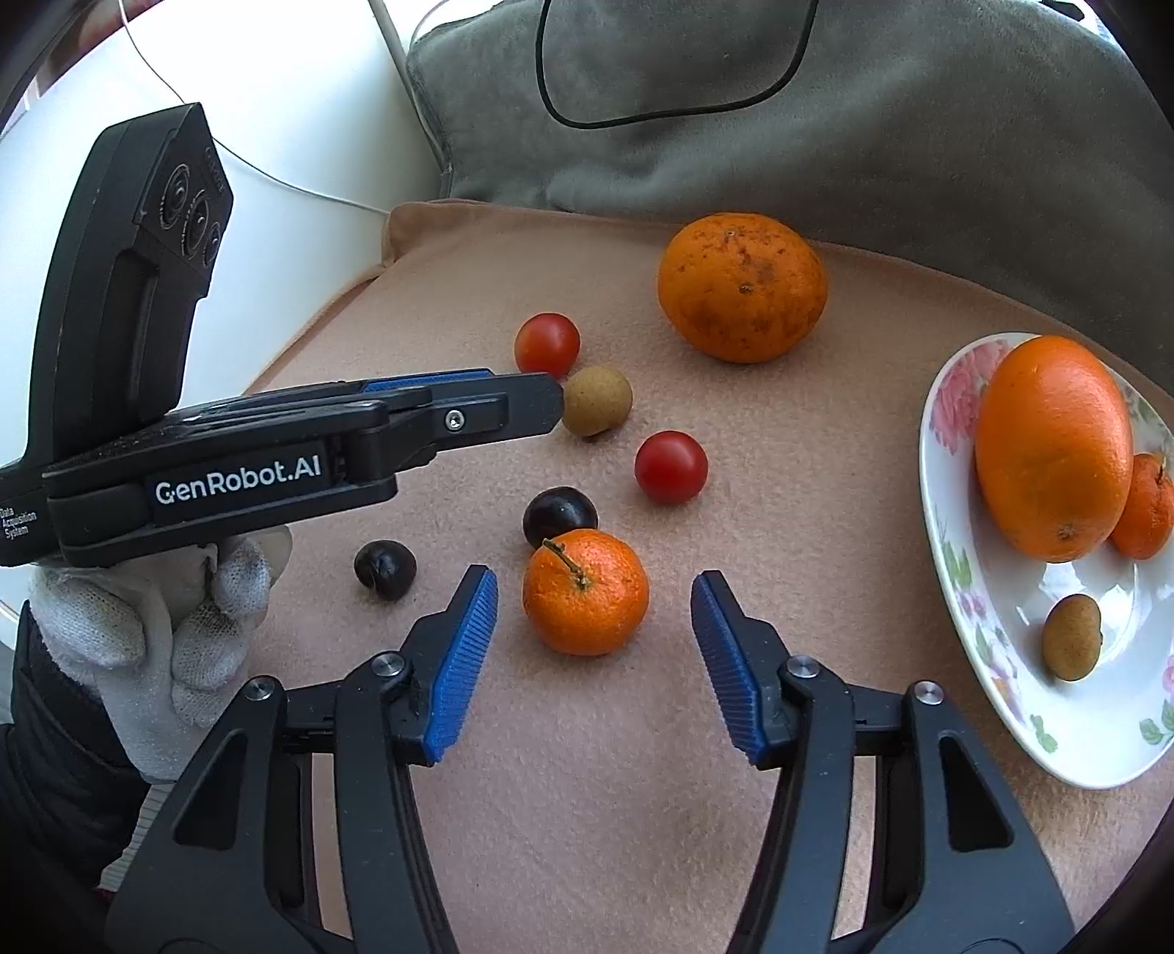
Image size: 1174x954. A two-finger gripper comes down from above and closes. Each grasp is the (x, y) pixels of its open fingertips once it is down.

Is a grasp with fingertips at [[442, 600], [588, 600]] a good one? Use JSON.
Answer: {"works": false, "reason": "finger_hits_object"}

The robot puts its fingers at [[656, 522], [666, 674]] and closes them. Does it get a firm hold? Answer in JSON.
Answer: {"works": false, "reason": "slips"}

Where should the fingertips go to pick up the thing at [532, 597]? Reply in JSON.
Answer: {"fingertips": [[510, 651], [668, 545]]}

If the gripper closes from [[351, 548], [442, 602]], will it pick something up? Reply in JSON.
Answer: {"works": true}

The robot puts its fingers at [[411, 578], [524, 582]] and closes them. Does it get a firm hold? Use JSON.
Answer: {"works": false, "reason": "finger_hits_object"}

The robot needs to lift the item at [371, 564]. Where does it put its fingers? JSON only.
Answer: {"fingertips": [[360, 616], [423, 525]]}

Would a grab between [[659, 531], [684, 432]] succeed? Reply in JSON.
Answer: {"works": true}

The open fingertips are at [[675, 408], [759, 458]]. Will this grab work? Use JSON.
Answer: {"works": false, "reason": "misses"}

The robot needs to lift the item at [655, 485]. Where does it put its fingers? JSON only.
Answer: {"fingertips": [[622, 470], [726, 482]]}

